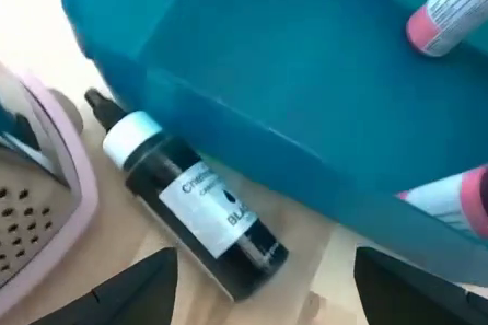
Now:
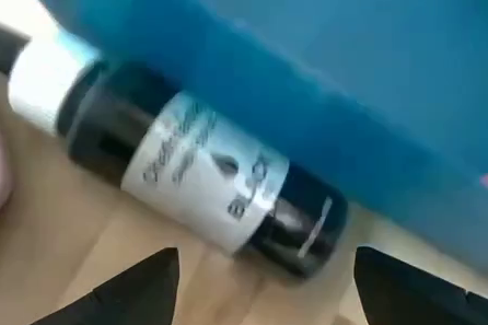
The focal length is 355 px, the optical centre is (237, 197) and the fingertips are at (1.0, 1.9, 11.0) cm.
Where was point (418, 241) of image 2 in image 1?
[359, 236]
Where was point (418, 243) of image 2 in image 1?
[359, 237]
